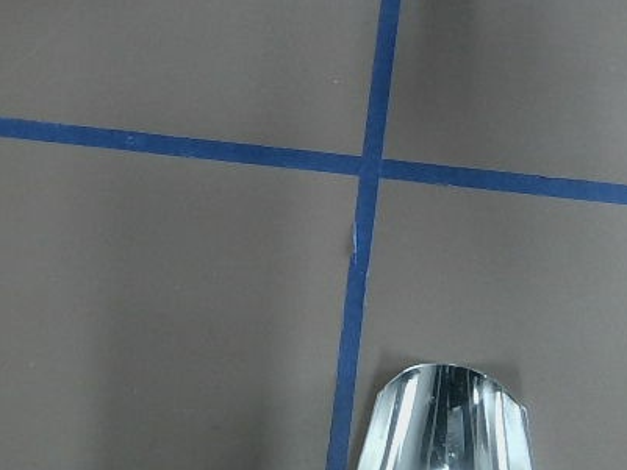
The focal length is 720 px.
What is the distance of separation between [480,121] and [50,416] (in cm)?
26.2

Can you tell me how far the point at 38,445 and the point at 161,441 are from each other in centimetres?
6.2

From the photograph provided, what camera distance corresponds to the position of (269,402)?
364mm

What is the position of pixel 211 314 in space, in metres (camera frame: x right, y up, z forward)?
(-0.051, -0.040, 0.366)

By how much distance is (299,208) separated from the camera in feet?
1.195

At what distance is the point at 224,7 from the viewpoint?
36.9 cm

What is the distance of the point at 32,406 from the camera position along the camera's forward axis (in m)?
0.372

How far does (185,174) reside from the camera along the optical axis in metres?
0.369

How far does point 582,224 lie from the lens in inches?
13.93

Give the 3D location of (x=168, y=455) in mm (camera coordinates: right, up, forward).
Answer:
(-72, -110, 367)

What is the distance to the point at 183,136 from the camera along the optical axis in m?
0.369

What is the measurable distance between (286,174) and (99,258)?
0.104 metres

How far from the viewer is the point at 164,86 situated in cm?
37.0

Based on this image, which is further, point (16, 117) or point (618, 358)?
point (16, 117)

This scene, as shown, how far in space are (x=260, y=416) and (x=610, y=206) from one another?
203 millimetres

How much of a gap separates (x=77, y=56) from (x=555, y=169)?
249 mm

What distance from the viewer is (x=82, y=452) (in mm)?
370

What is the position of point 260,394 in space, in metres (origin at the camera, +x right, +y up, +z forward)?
(-0.026, -0.079, 0.364)

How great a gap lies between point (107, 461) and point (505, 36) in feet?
0.958
